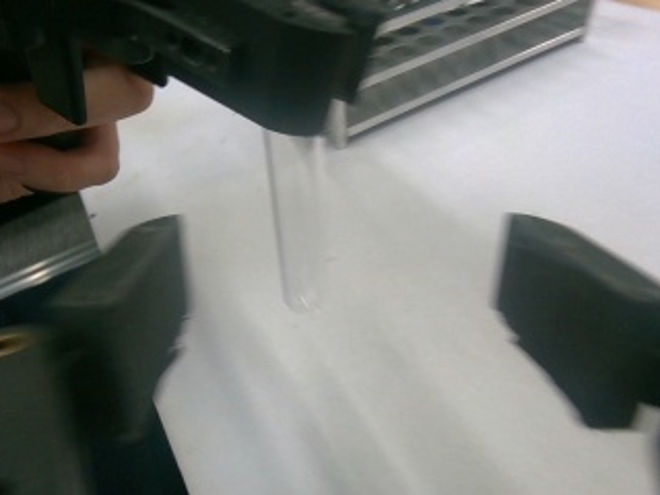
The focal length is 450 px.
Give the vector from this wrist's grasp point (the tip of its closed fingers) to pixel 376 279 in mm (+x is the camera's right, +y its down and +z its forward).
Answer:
(19, 9, 112)

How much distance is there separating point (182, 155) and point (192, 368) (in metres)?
0.175

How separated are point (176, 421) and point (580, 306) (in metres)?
0.160

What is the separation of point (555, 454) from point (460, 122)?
0.219 meters

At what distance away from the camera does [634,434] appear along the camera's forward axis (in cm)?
16.4

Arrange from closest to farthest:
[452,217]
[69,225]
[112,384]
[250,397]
[112,384] < [250,397] < [452,217] < [69,225]

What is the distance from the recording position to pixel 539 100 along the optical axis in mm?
322

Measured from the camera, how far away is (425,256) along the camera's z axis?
9.10 inches

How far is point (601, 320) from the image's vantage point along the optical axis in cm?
7.4

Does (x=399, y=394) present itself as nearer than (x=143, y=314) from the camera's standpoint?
No

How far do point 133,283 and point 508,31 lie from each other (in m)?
0.350

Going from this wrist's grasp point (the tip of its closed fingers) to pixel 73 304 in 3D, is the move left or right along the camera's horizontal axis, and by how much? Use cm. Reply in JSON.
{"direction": "left", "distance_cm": 4.2}

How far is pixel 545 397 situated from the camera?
0.176m

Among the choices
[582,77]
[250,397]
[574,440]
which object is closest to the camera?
[574,440]

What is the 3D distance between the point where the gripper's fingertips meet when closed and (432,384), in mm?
94

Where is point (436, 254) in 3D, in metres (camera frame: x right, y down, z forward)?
(0.054, 0.004, 0.232)

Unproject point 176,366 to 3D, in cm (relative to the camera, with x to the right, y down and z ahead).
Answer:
(-7.0, 5.4, 20.0)

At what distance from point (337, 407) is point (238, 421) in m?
0.040

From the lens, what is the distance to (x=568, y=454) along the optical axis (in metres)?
0.161

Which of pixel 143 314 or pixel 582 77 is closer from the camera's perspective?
pixel 143 314

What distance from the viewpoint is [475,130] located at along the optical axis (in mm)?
304

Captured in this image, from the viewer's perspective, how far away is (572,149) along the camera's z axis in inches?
11.03

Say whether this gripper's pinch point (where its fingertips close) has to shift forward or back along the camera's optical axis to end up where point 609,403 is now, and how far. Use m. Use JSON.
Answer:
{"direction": "back", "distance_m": 0.037}

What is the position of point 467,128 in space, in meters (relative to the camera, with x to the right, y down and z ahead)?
(0.092, -0.080, 0.306)

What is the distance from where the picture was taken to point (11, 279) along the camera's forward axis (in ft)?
3.730

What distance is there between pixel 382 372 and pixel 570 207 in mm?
142
